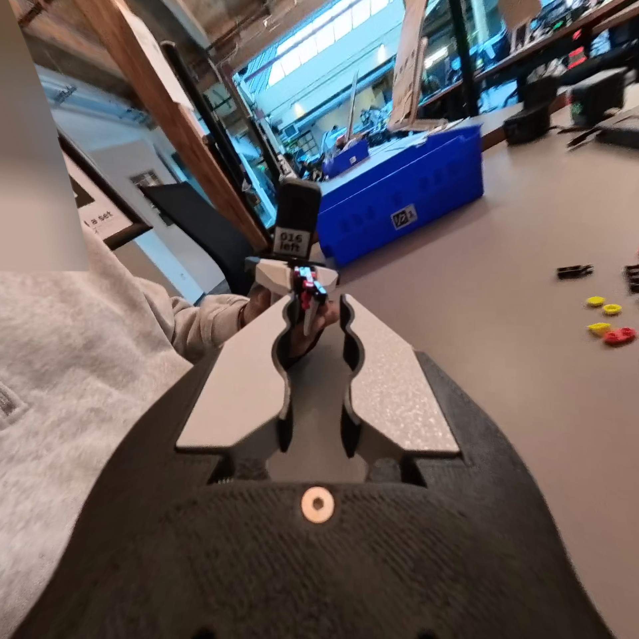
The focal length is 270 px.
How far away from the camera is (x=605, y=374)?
6.19 inches

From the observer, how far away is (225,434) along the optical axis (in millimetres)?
66

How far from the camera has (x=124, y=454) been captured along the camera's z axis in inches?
2.43

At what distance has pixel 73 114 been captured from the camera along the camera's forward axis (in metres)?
3.39

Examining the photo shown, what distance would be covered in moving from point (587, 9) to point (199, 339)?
294.8 cm

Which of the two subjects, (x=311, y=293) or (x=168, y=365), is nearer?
(x=311, y=293)

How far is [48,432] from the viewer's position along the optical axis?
19.4 centimetres

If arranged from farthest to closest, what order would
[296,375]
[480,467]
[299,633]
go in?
[296,375]
[480,467]
[299,633]

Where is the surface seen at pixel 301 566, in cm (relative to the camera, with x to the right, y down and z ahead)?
(-0.3, 3.9, 4.3)

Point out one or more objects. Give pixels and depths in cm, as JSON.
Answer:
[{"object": "assembly", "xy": [307, 287], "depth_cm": 15.9}]

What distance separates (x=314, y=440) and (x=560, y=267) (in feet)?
0.85

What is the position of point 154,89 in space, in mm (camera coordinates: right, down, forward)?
(-899, -1256, 1465)

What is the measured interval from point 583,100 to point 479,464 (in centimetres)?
69.4

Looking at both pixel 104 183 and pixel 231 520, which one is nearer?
pixel 231 520

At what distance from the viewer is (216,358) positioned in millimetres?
89

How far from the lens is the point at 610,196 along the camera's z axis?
285mm

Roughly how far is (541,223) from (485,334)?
18.9cm

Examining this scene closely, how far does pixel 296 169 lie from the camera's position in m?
3.49
